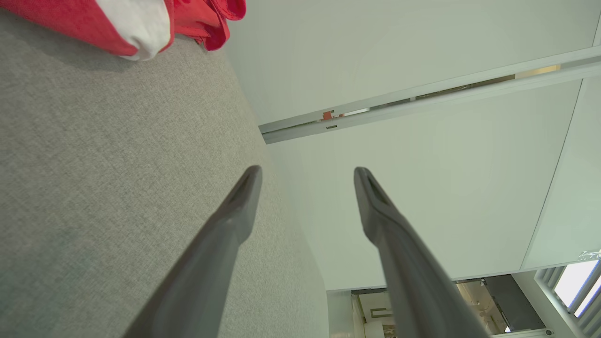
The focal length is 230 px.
How far back from the lens is the spot at [386, 32]?
=> 58.8 centimetres from the camera.
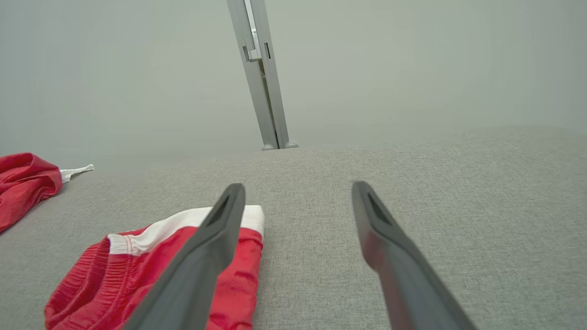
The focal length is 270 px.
How far back from the lens is the spot at [502, 239]?
=> 22.6 centimetres from the camera.
